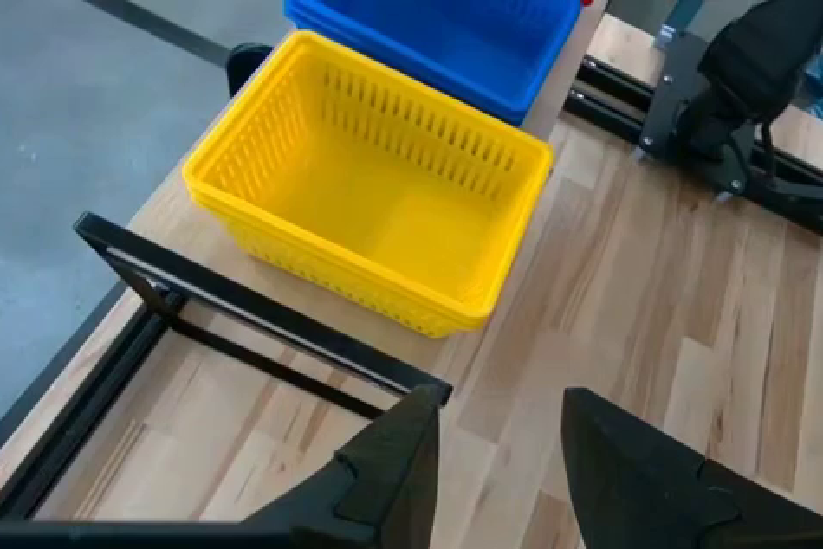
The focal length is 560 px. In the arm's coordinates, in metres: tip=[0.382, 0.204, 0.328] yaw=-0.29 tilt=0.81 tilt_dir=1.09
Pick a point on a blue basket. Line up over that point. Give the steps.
Blue basket: at (477, 45)
Going straight down, the gripper lands at: (384, 540)
Gap right in the image ≈ 0.036 m
Gap up in the image ≈ 0.317 m
Image right, in the arm's axes = (cos(yaw), sin(yaw)) = (cos(-0.29), sin(-0.29)) = (0.958, -0.286)
Image up, in the arm's axes = (-sin(yaw), cos(yaw)) = (0.286, 0.958)
Move = gap right · image right + gap up · image up = 0.036 · (0.958, -0.286) + 0.317 · (0.286, 0.958) = (0.125, 0.293) m
New position = tip + move = (0.382, 0.204) + (0.125, 0.293) = (0.507, 0.497) m
Length of the move = √(0.125² + 0.293²) = 0.319 m
Lined up before the move (within 0.02 m)? 0.319 ≥ 0.02, so no
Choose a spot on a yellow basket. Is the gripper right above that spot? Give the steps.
Yellow basket: at (369, 184)
Going straight down, the gripper lands at: (384, 540)
Gap right in the image ≈ -0.031 m
Gap up in the image ≈ 0.190 m
Image right, in the arm's axes = (cos(yaw), sin(yaw)) = (cos(-0.29), sin(-0.29)) = (0.958, -0.286)
Image up, in the arm's axes = (-sin(yaw), cos(yaw)) = (0.286, 0.958)
Move = gap right · image right + gap up · image up = -0.031 · (0.958, -0.286) + 0.190 · (0.286, 0.958) = (0.025, 0.191) m
New position = tip + move = (0.382, 0.204) + (0.025, 0.191) = (0.407, 0.395) m
Length of the move = √(0.025² + 0.191²) = 0.193 m
Lined up (within 0.02 m)? 0.193 ≥ 0.02, so no
